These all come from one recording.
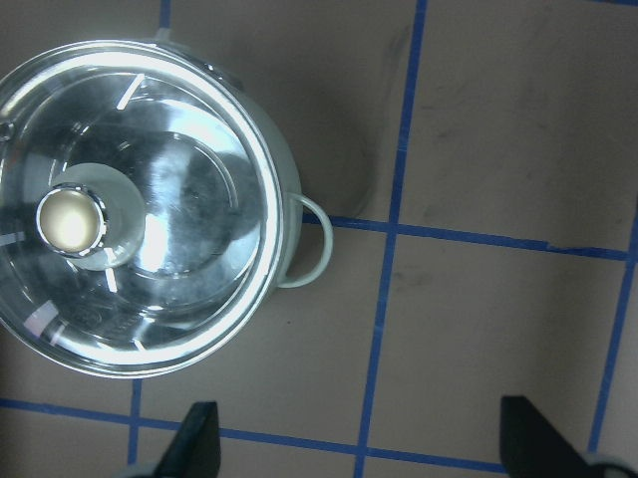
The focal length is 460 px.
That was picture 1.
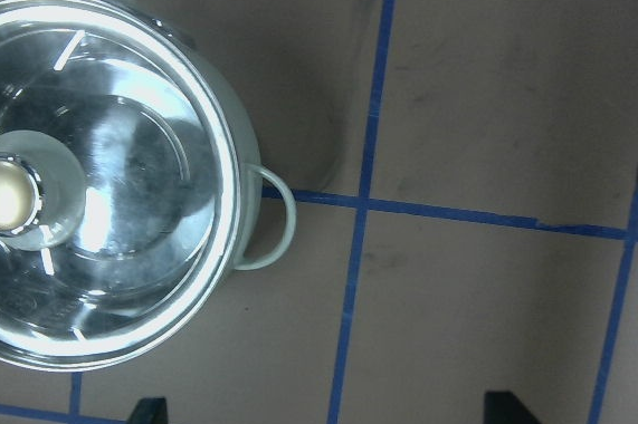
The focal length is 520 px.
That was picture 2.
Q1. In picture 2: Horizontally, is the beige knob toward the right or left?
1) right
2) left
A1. 2

